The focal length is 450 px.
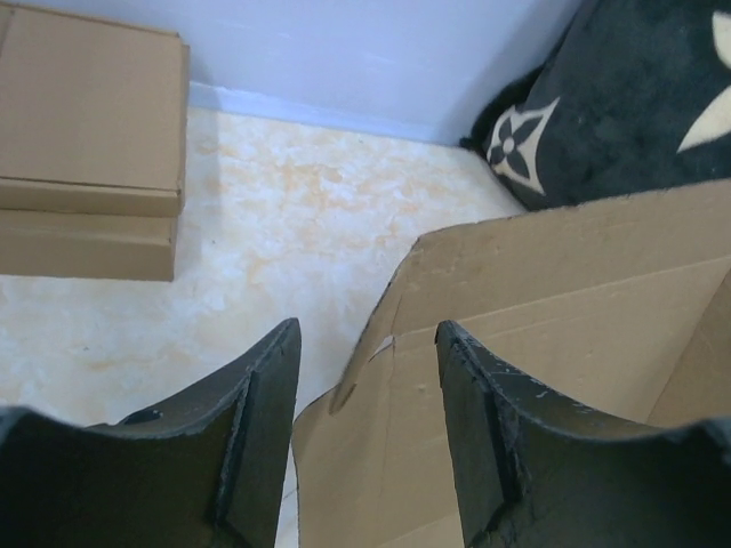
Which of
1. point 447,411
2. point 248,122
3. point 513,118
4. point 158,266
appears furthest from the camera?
point 513,118

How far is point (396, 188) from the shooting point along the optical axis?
56.3cm

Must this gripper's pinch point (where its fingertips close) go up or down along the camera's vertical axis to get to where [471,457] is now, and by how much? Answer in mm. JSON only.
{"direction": "down", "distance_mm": 23}

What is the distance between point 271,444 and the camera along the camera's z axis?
108 mm

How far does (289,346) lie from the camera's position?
0.129 metres

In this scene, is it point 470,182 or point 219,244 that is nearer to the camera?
point 219,244

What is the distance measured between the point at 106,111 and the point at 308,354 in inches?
10.39

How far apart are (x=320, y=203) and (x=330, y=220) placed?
0.025 meters

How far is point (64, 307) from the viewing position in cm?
35.7

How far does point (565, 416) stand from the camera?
2.91 inches

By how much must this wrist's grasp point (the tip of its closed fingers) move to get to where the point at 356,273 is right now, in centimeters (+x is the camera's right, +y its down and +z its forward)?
(-1.6, -2.1, 32.5)

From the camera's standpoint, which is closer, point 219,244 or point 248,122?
point 219,244

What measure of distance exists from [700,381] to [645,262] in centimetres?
15.0

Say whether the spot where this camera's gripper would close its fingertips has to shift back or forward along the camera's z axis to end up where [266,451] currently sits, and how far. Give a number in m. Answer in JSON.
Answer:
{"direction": "back", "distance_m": 0.046}

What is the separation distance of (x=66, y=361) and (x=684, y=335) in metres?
0.459

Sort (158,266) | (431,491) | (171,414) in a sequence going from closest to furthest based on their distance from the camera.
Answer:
(171,414)
(431,491)
(158,266)

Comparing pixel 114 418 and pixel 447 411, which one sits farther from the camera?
pixel 114 418

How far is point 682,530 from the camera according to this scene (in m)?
0.039

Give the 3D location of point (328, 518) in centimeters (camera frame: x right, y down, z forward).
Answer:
(-2.3, 12.8, 23.2)

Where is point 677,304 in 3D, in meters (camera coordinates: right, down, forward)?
(0.199, 0.019, 0.287)

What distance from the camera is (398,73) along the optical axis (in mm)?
567

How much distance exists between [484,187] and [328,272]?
0.939 ft

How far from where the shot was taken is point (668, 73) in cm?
44.3

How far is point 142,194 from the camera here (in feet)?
1.078

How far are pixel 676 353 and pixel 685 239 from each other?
120mm

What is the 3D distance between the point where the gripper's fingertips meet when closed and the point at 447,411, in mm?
35

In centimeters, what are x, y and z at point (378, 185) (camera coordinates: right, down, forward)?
(0.9, -11.1, 55.5)
